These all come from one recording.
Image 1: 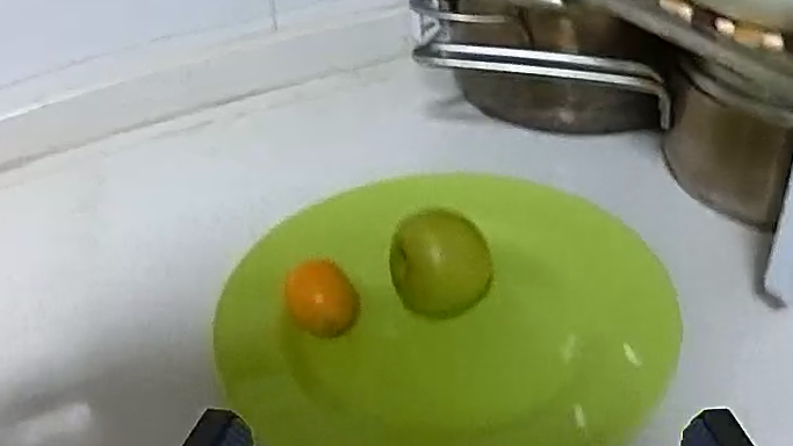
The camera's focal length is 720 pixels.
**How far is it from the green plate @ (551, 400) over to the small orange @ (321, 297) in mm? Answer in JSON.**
{"estimate_mm": 115}

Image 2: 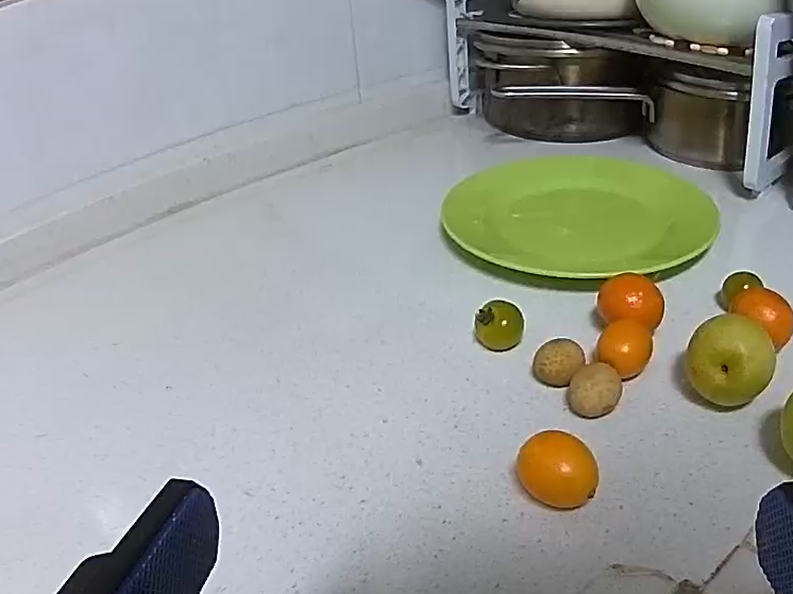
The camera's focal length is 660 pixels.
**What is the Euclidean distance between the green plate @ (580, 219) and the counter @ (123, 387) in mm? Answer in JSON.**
{"estimate_mm": 372}

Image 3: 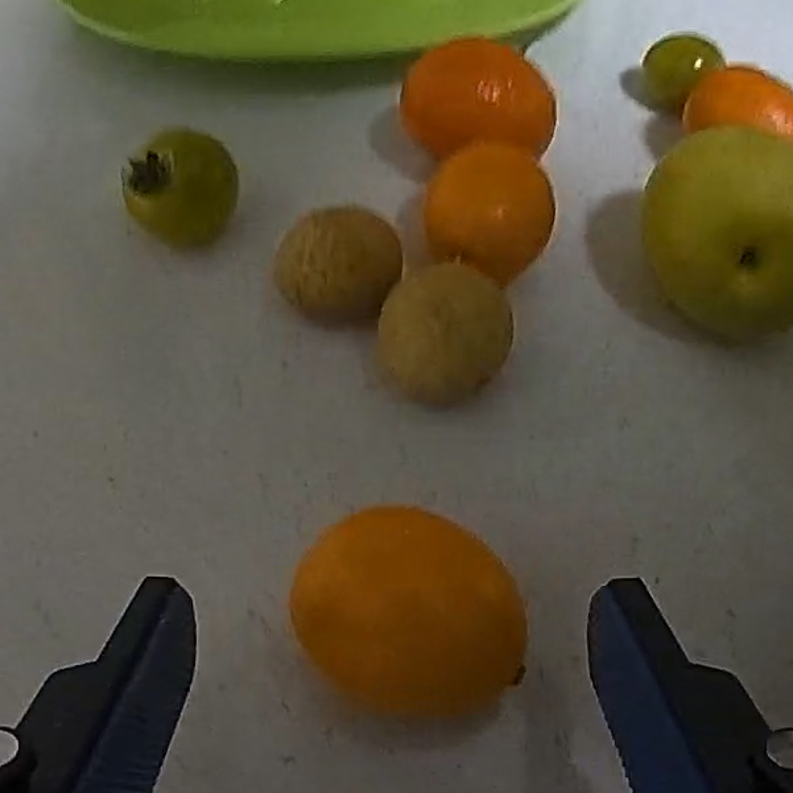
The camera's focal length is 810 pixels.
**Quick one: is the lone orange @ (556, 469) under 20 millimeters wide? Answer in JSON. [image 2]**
{"estimate": false}

